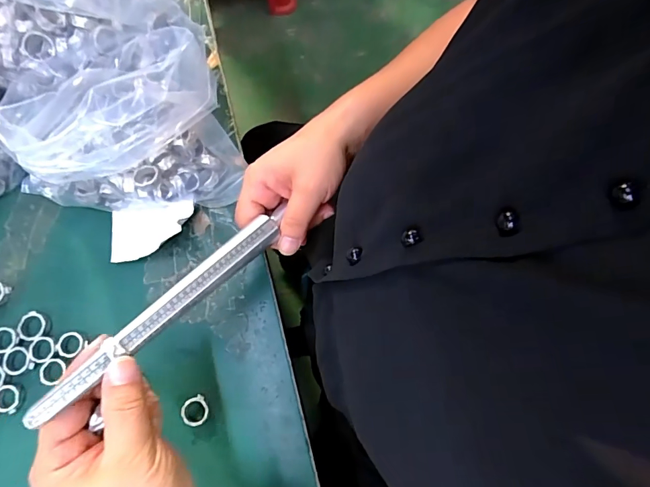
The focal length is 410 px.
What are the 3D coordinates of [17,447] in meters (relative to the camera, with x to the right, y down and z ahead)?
(-0.237, 0.157, 0.313)

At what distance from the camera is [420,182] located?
21.7 centimetres

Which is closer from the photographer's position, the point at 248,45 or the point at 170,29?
the point at 170,29

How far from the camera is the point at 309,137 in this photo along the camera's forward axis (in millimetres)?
310

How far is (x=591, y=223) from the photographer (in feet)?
0.515

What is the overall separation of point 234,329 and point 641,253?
0.281 metres

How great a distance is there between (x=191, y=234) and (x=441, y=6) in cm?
136.2

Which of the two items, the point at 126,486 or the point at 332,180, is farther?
the point at 332,180

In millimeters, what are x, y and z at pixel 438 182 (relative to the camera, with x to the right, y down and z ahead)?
(58, -31, 209)

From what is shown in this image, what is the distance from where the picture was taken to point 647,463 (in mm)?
131

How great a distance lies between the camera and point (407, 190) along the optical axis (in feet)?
0.727

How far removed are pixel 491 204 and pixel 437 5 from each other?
4.683ft

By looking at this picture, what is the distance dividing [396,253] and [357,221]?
0.144ft

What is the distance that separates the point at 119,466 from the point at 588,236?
0.248 metres

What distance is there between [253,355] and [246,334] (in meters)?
0.018

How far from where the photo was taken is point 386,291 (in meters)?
0.213

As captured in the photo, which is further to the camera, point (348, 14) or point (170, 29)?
point (348, 14)

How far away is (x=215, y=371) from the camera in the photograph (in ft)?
1.091

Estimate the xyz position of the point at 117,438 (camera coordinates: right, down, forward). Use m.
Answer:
(-0.109, 0.103, 0.214)

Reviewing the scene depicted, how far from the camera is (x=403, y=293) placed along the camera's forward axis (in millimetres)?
205

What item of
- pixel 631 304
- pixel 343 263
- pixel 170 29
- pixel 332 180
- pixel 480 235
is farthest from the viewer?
pixel 170 29

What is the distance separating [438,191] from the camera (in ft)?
0.679

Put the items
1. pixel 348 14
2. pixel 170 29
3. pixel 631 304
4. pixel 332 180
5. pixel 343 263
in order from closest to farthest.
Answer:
pixel 631 304 < pixel 343 263 < pixel 332 180 < pixel 170 29 < pixel 348 14
